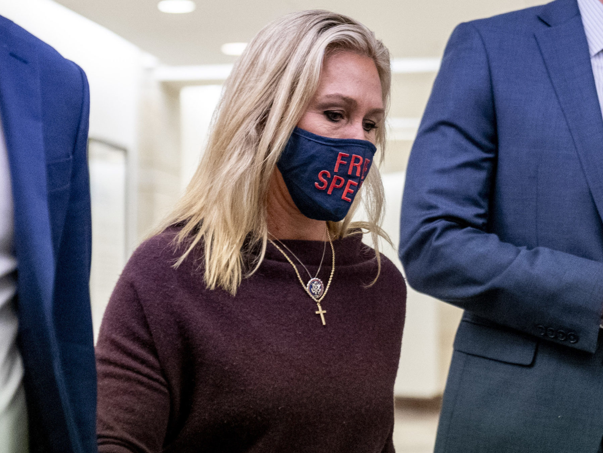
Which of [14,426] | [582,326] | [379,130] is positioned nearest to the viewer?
[14,426]

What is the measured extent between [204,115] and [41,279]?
4049 millimetres

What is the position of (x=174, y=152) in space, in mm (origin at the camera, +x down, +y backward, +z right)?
(-462, -4904, -793)

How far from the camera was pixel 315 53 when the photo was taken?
140 cm

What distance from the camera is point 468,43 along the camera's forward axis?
5.16 ft

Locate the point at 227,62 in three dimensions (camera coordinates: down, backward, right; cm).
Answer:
(-97, -469, -44)

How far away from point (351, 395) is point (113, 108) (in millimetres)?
3633

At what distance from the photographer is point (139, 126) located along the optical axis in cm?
480

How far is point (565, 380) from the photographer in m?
1.39

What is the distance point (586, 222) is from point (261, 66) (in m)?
0.64

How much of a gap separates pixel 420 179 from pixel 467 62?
249 mm

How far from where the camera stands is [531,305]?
53.4 inches

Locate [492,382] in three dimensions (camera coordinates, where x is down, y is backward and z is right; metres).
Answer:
(0.28, -1.43, 0.34)

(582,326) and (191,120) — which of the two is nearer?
(582,326)

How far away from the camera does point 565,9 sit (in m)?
1.60

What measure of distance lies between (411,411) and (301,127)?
13.8 feet

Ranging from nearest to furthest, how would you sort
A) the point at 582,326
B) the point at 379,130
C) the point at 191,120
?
the point at 582,326, the point at 379,130, the point at 191,120

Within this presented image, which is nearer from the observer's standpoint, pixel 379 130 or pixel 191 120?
pixel 379 130

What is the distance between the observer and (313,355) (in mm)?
1316

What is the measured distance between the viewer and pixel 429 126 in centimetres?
155

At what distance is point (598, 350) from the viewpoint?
4.56 ft

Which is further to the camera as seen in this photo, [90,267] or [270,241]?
[270,241]

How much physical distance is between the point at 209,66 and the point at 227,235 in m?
3.53
